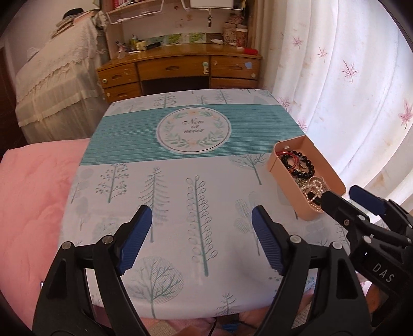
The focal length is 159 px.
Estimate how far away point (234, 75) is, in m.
0.95
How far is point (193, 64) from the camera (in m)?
0.90
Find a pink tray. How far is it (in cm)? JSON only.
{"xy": [284, 178], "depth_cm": 28.3}
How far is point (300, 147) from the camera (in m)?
0.35
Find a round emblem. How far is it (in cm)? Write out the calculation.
Position in the image: (193, 132)
Edges: (156, 130), (230, 130)
Span in pixels = 230 - 156 = 74 px
Real span ≈ 20.4 cm
Depth = focal length × real span / span in pixels = 159 × 20.4 / 74 = 43.8 cm
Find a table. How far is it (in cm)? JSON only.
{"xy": [181, 202], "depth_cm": 28.8}
